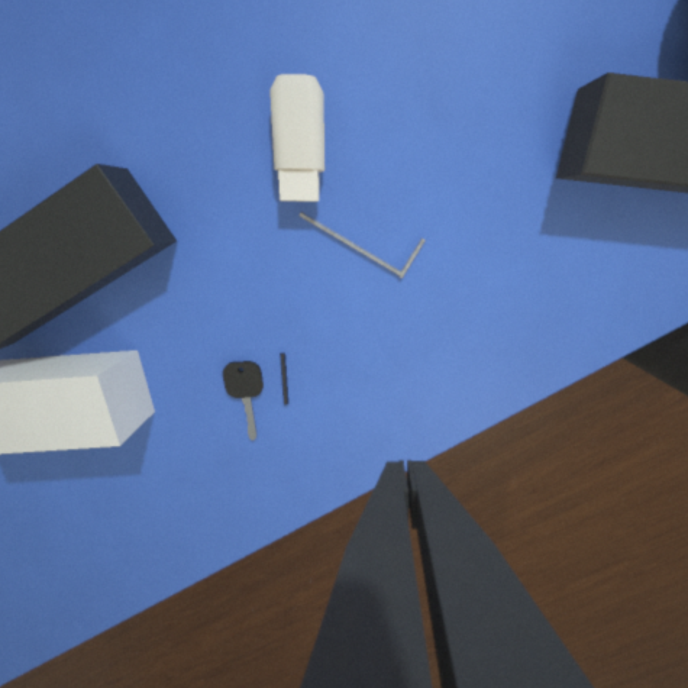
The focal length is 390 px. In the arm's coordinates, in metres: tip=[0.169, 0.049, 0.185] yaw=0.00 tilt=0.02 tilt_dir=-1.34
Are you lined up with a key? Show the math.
Key: at (244, 387)
Spot straight below the gripper: (384, 341)
Error right in the image ≈ -0.092 m
Error up in the image ≈ -0.027 m
Image right, in the arm's axes = (cos(yaw), sin(yaw)) = (cos(0.00), sin(0.00)) = (1.000, 0.000)
Image up, in the arm's axes = (-sin(yaw), cos(yaw)) = (0.000, 1.000)
Move = error right × image right + error up × image up = -0.092 × (1.000, 0.000) + (-0.027) × (0.000, 1.000) = (-0.092, -0.027) m
New position = tip + move = (0.169, 0.049) + (-0.092, -0.027) = (0.077, 0.022) m
Length of the move = √((-0.092)² + (-0.027)²) = 0.096 m
Lined up (within 0.02 m)? 0.096 ≥ 0.02, so no
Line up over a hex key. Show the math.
Hex key: at (362, 251)
Spot straight below the gripper: (384, 341)
Error right in the image ≈ -0.012 m
Error up in the image ≈ 0.057 m
Image right, in the arm's axes = (cos(yaw), sin(yaw)) = (cos(0.00), sin(0.00)) = (1.000, 0.000)
Image up, in the arm's axes = (-sin(yaw), cos(yaw)) = (0.000, 1.000)
Move = error right × image right + error up × image up = -0.012 × (1.000, 0.000) + 0.057 × (0.000, 1.000) = (-0.012, 0.057) m
New position = tip + move = (0.169, 0.049) + (-0.012, 0.057) = (0.157, 0.106) m
Length of the move = √((-0.012)² + 0.057²) = 0.058 m
Already lined up (within 0.02 m)? 0.058 ≥ 0.02, so no
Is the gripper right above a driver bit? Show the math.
Driver bit: at (284, 378)
Spot straight below the gripper: (384, 341)
Error right in the image ≈ -0.065 m
Error up in the image ≈ -0.022 m
Image right, in the arm's axes = (cos(yaw), sin(yaw)) = (cos(0.00), sin(0.00)) = (1.000, 0.000)
Image up, in the arm's axes = (-sin(yaw), cos(yaw)) = (0.000, 1.000)
Move = error right × image right + error up × image up = -0.065 × (1.000, 0.000) + (-0.022) × (0.000, 1.000) = (-0.065, -0.022) m
New position = tip + move = (0.169, 0.049) + (-0.065, -0.022) = (0.104, 0.027) m
Length of the move = √((-0.065)² + (-0.022)²) = 0.069 m
Lined up (within 0.02 m)? 0.069 ≥ 0.02, so no
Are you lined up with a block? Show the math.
Block: at (669, 135)
Spot straight below the gripper: (384, 341)
Error right in the image ≈ 0.134 m
Error up in the image ≈ 0.108 m
Image right, in the arm's axes = (cos(yaw), sin(yaw)) = (cos(0.00), sin(0.00)) = (1.000, 0.000)
Image up, in the arm's axes = (-sin(yaw), cos(yaw)) = (0.000, 1.000)
Move = error right × image right + error up × image up = 0.134 × (1.000, 0.000) + 0.108 × (0.000, 1.000) = (0.134, 0.108) m
New position = tip + move = (0.169, 0.049) + (0.134, 0.108) = (0.303, 0.157) m
Length of the move = √(0.134² + 0.108²) = 0.172 m
Lined up (within 0.02 m)? 0.172 ≥ 0.02, so no
